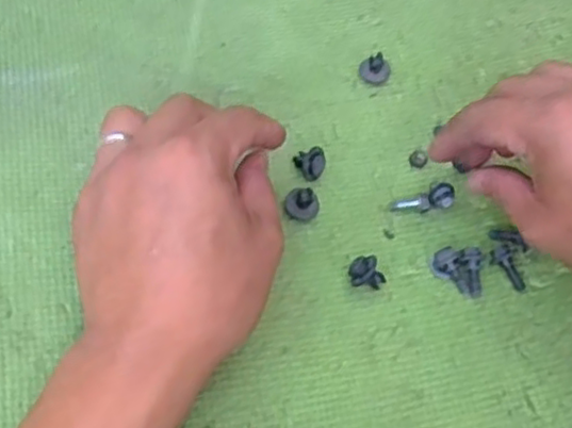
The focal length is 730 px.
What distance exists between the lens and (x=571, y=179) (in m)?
0.32

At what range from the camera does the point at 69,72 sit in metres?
0.43

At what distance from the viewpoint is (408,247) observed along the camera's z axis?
0.42m

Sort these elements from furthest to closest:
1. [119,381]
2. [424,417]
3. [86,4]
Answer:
[86,4]
[424,417]
[119,381]

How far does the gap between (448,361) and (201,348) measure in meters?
0.15

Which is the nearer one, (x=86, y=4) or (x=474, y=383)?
(x=474, y=383)

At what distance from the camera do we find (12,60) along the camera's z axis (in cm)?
42.1

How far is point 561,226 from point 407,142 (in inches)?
5.44

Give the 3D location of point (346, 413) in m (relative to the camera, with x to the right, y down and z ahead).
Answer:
(0.030, 0.100, 0.367)

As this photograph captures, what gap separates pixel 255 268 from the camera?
0.33 meters

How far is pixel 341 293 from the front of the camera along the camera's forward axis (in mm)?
397

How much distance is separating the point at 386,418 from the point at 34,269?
189 mm

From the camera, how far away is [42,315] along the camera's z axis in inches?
13.86

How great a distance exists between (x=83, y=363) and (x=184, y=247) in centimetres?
6.1

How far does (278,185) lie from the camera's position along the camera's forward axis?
16.79 inches

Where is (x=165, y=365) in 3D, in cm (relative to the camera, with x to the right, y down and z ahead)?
(-4.7, 6.0, 29.2)

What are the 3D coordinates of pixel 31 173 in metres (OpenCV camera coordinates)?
(-0.134, -0.022, 0.389)

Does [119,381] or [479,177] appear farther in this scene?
[479,177]

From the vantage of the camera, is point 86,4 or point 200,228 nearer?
point 200,228

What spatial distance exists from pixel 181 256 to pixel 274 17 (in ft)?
0.77

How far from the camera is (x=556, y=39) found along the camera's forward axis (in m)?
0.49

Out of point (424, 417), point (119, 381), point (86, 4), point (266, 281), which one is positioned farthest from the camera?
point (86, 4)

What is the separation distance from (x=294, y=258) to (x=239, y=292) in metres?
0.09
